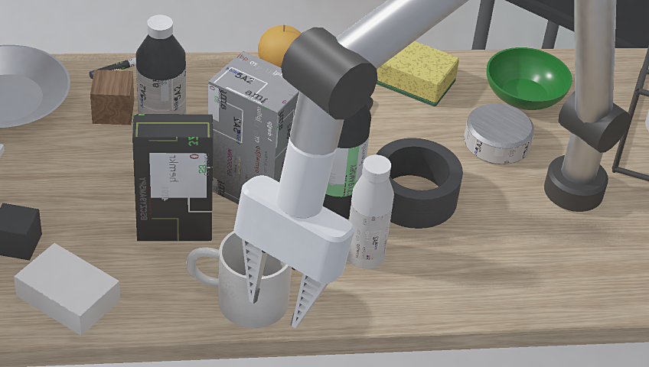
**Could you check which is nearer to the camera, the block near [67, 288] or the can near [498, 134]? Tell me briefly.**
It looks like the block is nearer.

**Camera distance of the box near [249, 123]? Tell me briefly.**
The box near [249, 123] sits about 141 centimeters away.

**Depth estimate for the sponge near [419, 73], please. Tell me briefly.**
I'd estimate 165 centimeters.

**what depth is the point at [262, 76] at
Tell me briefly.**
The camera is 142 centimeters from the point at [262, 76].

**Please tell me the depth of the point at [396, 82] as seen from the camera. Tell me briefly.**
Depth: 167 centimeters.

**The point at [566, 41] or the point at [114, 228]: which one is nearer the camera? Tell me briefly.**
The point at [114, 228] is closest.

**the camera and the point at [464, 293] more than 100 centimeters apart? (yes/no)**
yes

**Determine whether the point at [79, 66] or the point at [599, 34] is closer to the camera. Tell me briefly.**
That would be the point at [599, 34].

